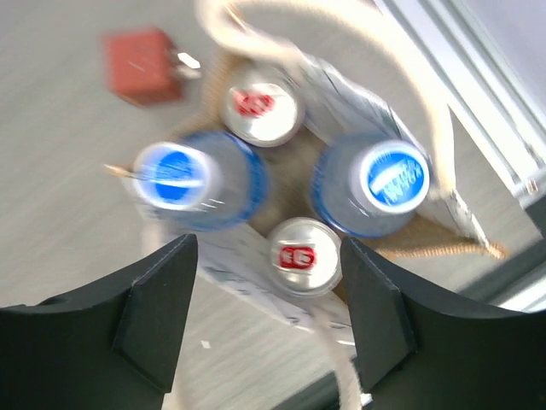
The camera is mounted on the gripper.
The camera is separated from the spot at pixel 113,395 by 7.7 cm.
The spot at pixel 314,312 lies at roughly 20.9 cm from the camera.
The z-distance from the camera to the spot at pixel 28,206 is 38.0 cm.
The spot at pixel 389,172 has a depth from the camera of 14.7 cm.
Along the camera's viewing axis, the spot at pixel 86,21 is 37.3 cm out.
